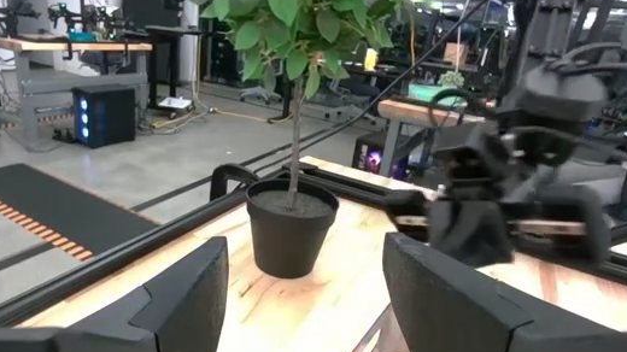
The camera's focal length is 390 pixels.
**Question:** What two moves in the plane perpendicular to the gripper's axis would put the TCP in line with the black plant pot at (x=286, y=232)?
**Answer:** Shift 11mm to the right and 169mm down.

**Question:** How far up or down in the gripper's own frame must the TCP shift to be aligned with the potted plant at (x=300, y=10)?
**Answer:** Shift 83mm up.

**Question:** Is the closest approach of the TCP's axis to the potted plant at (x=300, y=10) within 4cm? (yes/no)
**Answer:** No

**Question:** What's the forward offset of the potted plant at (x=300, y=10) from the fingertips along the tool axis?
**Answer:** Around 296mm to go.

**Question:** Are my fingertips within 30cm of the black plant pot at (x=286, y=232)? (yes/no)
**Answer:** No

